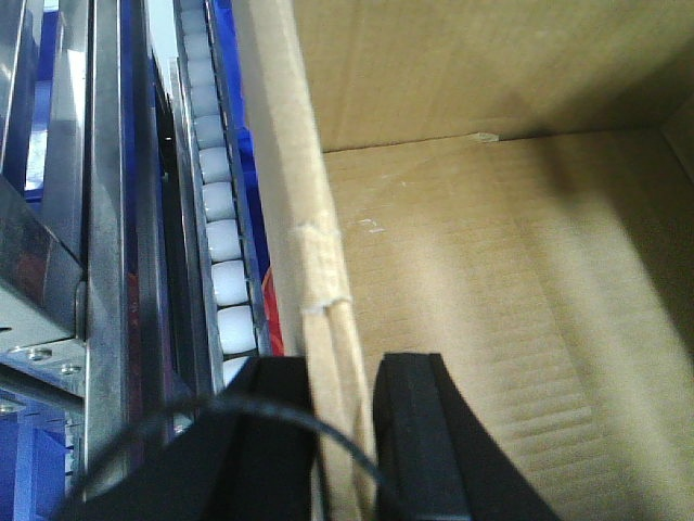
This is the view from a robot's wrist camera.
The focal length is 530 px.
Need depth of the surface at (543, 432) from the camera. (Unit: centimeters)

Roughly 29.6 centimeters from the viewpoint.

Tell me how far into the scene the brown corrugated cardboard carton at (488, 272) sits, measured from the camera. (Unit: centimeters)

Close to 31.8 centimeters.

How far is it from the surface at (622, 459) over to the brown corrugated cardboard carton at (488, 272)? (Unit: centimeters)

Just about 11.9 centimeters.

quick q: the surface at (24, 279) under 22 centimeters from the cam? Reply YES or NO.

NO

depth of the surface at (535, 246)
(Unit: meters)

Roughly 0.323 meters.

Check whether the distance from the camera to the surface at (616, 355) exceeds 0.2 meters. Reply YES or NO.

YES

